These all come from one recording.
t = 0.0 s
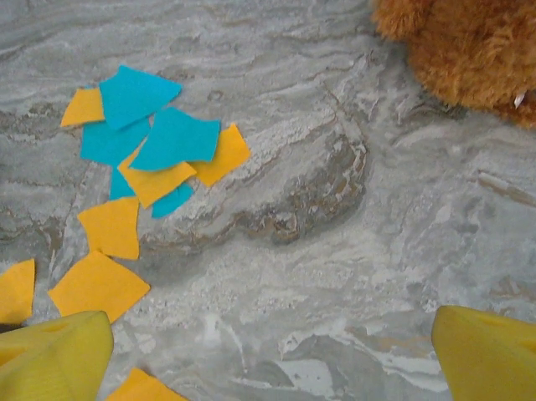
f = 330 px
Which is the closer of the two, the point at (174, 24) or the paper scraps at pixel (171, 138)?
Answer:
The paper scraps at pixel (171, 138)
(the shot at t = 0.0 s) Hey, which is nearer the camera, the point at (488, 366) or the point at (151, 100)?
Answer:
The point at (488, 366)
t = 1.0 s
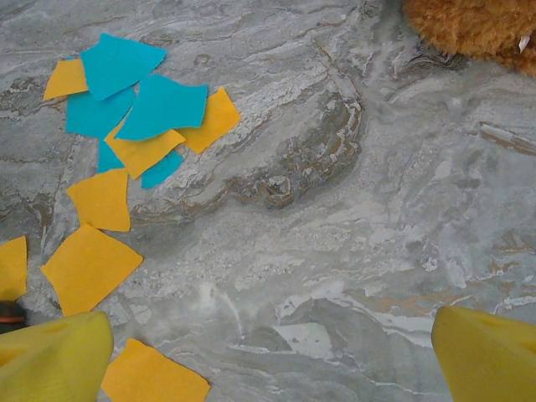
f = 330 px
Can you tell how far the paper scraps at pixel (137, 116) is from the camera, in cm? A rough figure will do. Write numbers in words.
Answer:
Twenty-six centimetres
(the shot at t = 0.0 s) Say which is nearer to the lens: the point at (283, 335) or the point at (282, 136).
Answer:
The point at (283, 335)
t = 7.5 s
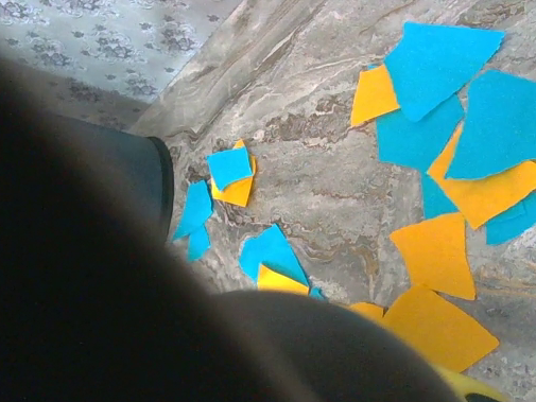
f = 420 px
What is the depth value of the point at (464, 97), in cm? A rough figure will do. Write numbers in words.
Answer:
Twenty-six centimetres
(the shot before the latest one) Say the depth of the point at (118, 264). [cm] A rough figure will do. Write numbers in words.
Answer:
Twenty-three centimetres
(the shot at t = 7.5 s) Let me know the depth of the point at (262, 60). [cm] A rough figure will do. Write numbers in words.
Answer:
Forty-five centimetres
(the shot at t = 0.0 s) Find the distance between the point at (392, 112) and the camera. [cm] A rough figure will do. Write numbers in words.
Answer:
Twenty-six centimetres
